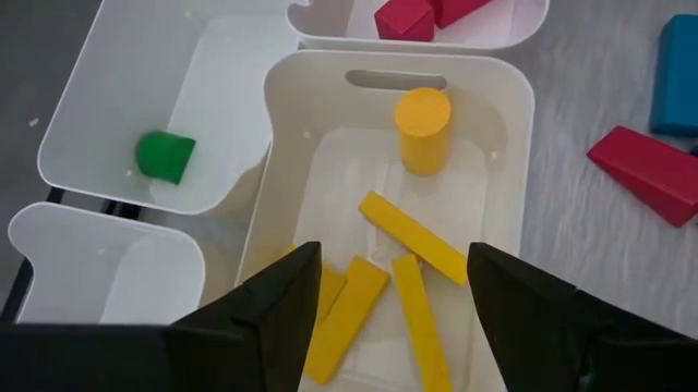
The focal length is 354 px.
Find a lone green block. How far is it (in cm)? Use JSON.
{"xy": [165, 154], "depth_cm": 26.9}
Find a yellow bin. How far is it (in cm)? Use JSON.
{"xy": [513, 130], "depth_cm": 18.3}
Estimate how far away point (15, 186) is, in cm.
35.3
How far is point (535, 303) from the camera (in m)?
0.069
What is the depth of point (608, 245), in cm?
21.0
